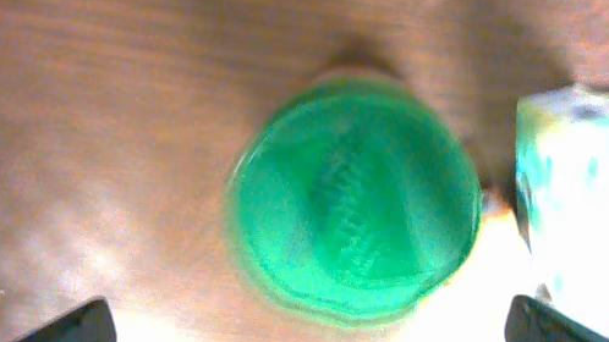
**is point <494, 16> nearer to camera compared to point <76, 249>**
Yes

**Find the depth of point <67, 167>. Use millimetres. Roughly is fine. Tell me briefly.**
Measured from the camera, point <67, 167> is 211 millimeters away.

**Does point <110, 315> or point <558, 298> sit farther from the camera? Tell me briefly.**
Depth comparison of point <110, 315> and point <558, 298>: the farther is point <558, 298>.

**I'd like the distance from the camera to point <53, 227>. Use millimetres. Roughly is fine. Tell me briefly.**
The distance from the camera to point <53, 227> is 225 millimeters.

**Please tell me the depth of point <490, 331> as seen from the camera. Use millimetres. Roughly is fine. Tell me briefly.**
Point <490, 331> has a depth from the camera of 211 millimeters.

**How far apart are point <558, 298> and point <110, 315> in real space, point to point? Use millimetres. Roughly is fine. Tell me briefly.**
Measured in 3D, the distance from point <558, 298> to point <110, 315> is 158 millimeters.

